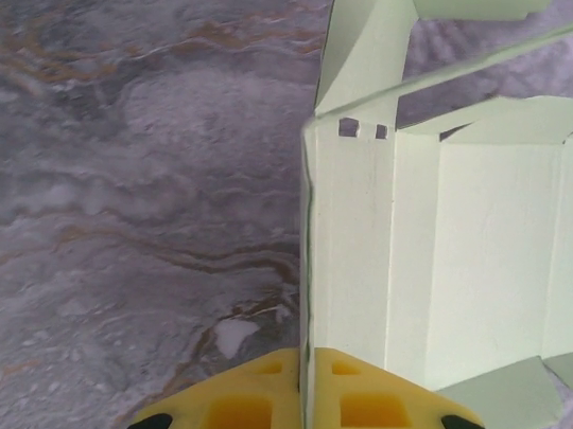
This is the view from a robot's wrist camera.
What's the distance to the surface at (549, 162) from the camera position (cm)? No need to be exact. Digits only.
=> 24
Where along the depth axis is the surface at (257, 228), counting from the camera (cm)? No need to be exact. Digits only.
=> 22
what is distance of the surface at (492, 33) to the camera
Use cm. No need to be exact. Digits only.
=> 27
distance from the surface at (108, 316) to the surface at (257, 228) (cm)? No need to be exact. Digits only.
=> 8
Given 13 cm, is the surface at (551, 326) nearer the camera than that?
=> No.
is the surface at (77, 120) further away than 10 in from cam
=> No.
